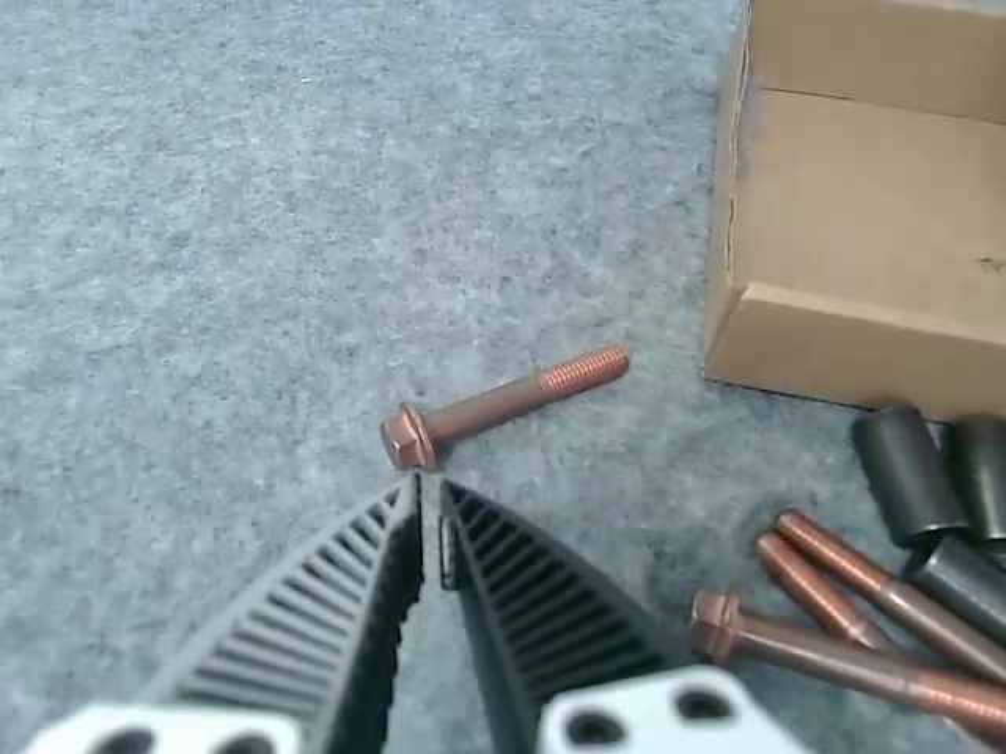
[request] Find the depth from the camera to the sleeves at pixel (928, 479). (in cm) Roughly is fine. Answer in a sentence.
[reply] The range from the camera to the sleeves at pixel (928, 479) is 18cm.
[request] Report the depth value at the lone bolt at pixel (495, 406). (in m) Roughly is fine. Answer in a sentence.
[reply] Relative to the camera, the lone bolt at pixel (495, 406) sits at a depth of 0.19m.
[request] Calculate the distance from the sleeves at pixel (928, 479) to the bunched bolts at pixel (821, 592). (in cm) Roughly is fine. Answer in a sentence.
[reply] distance from the sleeves at pixel (928, 479) to the bunched bolts at pixel (821, 592) is roughly 4cm
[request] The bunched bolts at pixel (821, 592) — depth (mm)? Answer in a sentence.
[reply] Relative to the camera, the bunched bolts at pixel (821, 592) sits at a depth of 167mm.
